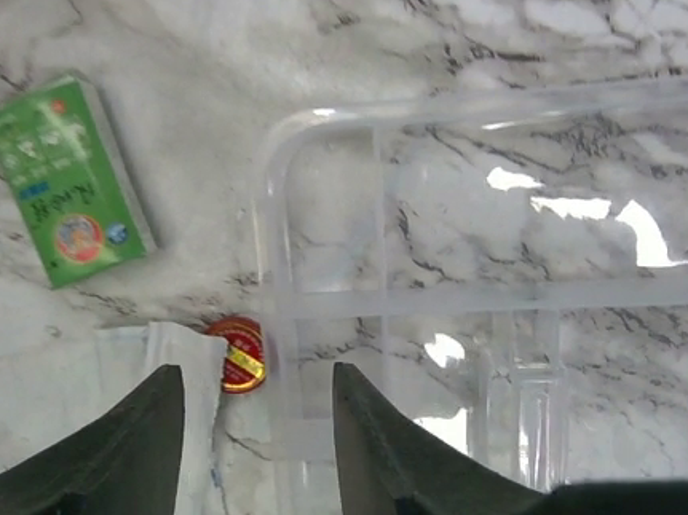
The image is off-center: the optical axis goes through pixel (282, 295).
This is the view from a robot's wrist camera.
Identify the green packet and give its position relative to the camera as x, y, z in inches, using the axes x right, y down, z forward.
(-2.6, -1.4, 7.4)
